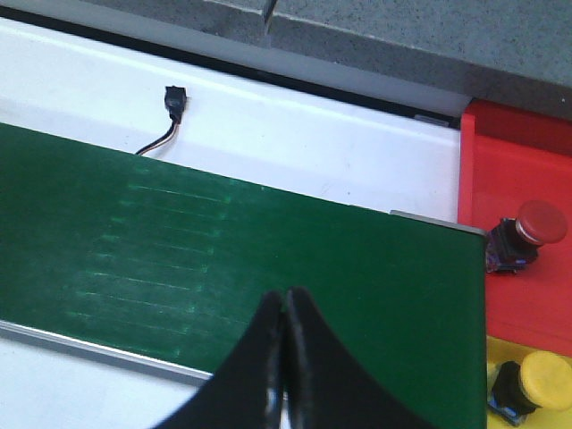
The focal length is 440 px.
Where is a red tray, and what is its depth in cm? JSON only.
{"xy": [508, 151], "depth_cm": 47.8}
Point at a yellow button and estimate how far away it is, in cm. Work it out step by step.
Position in the image: (546, 377)
Edge pixels: (546, 352), (546, 407)
Span in pixels = 407 - 352 = 55 px
Real span: about 3.5 cm
Distance from the camera = focal length * real span / span in pixels = 440 * 3.5 / 55 = 28.0 cm
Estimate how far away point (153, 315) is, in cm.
29.3
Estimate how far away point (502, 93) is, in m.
0.427
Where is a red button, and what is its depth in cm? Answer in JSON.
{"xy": [541, 222], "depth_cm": 34.4}
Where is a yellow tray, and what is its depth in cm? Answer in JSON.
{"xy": [503, 349], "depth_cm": 34.9}
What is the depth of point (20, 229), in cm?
31.3
